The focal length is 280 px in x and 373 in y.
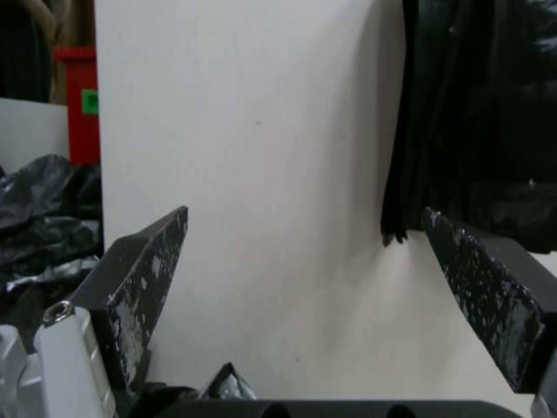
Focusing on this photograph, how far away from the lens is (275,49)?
1.473 feet

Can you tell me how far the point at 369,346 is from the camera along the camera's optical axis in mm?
521

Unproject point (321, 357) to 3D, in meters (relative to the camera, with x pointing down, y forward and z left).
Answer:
(0.208, 0.529, -0.078)

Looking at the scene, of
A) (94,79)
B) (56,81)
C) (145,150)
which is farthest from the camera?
(56,81)

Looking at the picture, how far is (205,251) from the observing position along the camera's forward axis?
1.669ft

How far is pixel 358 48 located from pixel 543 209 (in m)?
0.305

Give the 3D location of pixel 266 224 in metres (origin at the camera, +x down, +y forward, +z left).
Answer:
(0.020, 0.494, 0.022)

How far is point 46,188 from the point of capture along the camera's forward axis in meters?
0.526

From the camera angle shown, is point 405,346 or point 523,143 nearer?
point 523,143

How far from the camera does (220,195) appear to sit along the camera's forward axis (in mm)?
492

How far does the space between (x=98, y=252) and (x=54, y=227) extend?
0.075 metres

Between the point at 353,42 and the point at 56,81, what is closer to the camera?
the point at 353,42

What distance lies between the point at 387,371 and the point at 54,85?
3.489ft

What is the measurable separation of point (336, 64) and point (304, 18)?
73mm

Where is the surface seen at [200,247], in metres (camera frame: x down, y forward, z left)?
(0.052, 0.508, 0.141)

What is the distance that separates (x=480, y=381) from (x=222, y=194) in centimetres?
53.0

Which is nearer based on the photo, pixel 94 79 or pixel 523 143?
pixel 523 143

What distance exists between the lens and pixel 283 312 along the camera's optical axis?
1.699ft

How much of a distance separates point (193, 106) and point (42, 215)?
30.6 centimetres

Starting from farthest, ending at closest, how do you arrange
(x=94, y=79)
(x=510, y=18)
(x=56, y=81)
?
(x=56, y=81)
(x=94, y=79)
(x=510, y=18)

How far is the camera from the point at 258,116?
46.7 centimetres

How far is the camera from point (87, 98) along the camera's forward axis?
24.71 inches

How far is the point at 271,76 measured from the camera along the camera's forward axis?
45.6 centimetres
